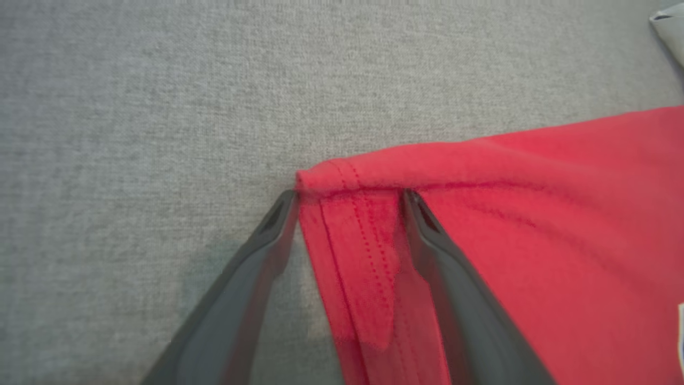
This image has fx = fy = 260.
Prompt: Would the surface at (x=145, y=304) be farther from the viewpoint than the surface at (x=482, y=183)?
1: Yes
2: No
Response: 2: No

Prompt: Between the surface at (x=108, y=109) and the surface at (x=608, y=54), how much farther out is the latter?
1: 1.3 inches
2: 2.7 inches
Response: 2: 2.7 inches

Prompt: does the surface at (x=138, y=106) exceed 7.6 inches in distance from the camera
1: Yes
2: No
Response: 2: No

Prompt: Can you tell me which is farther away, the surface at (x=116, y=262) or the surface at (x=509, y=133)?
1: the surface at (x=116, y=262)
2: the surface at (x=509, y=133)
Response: 2: the surface at (x=509, y=133)

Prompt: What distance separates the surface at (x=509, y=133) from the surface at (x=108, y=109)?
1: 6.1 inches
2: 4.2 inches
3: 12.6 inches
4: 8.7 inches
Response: 1: 6.1 inches

